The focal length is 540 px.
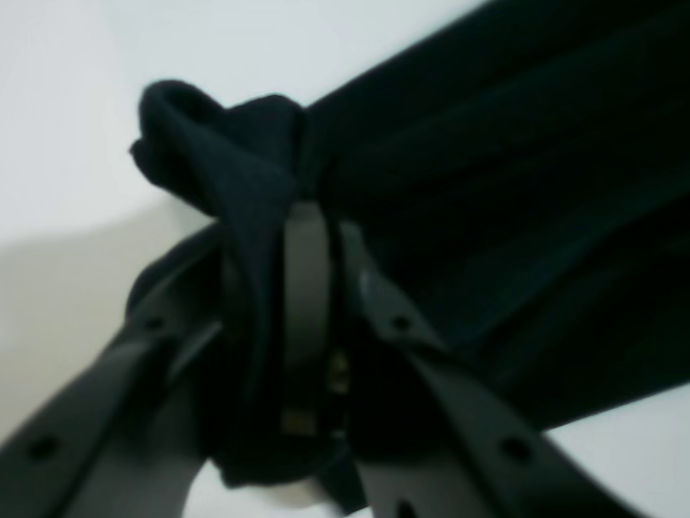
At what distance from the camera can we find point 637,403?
17.7cm

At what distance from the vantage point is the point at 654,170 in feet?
0.50

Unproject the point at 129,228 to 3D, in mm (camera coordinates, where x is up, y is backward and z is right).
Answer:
(11, -192, -80)

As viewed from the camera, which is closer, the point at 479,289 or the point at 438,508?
the point at 438,508

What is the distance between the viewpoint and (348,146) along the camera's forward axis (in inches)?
6.23

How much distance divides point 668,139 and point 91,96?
0.18 metres

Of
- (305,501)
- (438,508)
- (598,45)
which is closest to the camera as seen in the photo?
(438,508)

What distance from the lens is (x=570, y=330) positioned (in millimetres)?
165

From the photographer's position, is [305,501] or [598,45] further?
[305,501]

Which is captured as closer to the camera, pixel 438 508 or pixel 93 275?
pixel 438 508

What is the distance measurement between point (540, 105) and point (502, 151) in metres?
0.01

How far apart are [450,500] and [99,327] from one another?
6.88 inches

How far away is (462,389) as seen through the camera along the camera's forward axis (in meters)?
0.07

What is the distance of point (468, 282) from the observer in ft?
0.52

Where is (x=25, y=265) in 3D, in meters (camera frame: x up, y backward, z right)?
(-0.003, -0.203, -0.128)

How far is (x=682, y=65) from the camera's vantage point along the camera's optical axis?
15.0 centimetres

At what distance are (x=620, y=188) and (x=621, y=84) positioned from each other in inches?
1.07

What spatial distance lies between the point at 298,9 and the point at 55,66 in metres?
0.09

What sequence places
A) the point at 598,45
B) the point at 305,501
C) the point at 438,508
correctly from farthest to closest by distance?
the point at 305,501, the point at 598,45, the point at 438,508

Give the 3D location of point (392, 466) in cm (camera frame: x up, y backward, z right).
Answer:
(-3.3, -8.5, 0.7)

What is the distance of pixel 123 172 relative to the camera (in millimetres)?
188

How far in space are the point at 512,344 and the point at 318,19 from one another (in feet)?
0.38

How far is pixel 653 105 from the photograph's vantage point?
15.3 centimetres
